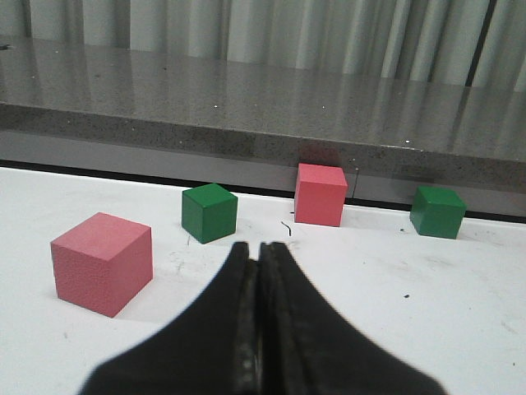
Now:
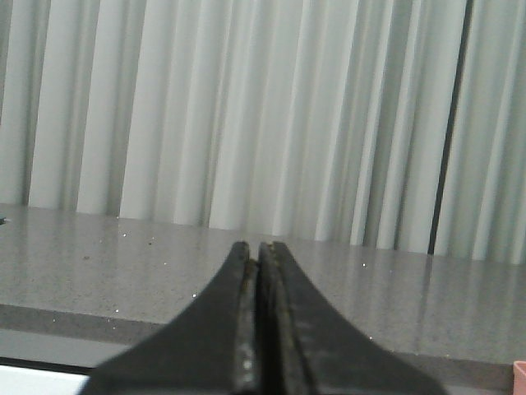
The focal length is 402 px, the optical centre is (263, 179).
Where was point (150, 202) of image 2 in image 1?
[161, 32]
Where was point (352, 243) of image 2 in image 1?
[384, 76]
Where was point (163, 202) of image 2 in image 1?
[176, 33]
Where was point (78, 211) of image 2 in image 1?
[85, 43]
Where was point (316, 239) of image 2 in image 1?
[344, 71]
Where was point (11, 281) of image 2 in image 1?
[19, 88]
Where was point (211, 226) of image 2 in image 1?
[229, 59]
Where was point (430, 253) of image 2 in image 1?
[468, 85]
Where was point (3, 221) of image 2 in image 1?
[7, 47]
